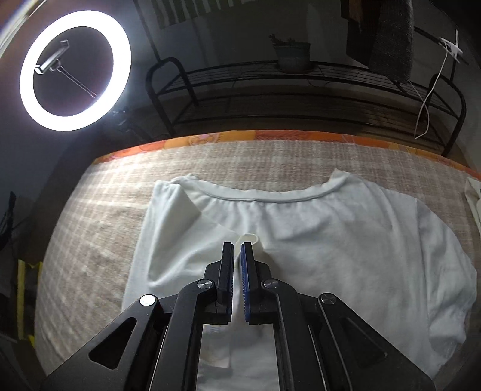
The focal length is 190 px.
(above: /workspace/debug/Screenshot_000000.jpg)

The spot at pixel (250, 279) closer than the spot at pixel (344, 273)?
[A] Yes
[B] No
[A]
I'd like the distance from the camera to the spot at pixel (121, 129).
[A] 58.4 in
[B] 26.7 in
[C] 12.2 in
[C]
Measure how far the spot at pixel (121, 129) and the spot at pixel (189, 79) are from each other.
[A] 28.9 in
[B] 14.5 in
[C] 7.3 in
[A]
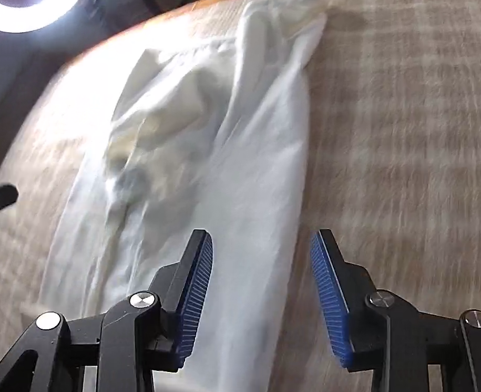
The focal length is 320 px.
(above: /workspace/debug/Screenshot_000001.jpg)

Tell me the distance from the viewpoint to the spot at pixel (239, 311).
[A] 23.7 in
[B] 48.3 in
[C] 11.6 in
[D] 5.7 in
[D]
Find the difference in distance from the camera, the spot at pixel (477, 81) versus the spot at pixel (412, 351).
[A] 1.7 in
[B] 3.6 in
[B]
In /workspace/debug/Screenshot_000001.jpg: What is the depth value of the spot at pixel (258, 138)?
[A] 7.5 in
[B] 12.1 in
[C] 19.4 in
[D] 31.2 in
[A]
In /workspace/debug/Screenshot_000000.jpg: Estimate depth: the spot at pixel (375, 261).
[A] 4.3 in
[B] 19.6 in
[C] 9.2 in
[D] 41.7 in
[A]
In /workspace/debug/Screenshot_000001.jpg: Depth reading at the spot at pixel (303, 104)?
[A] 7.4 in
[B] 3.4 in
[A]
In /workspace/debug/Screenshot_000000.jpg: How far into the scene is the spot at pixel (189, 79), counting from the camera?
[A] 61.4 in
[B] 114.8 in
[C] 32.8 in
[C]
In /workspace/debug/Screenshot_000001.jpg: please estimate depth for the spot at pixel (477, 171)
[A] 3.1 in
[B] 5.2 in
[B]
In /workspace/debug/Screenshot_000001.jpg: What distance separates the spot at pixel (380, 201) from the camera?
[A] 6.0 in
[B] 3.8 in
[A]
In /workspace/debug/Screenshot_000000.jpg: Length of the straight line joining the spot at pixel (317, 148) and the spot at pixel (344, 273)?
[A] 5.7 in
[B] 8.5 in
[A]
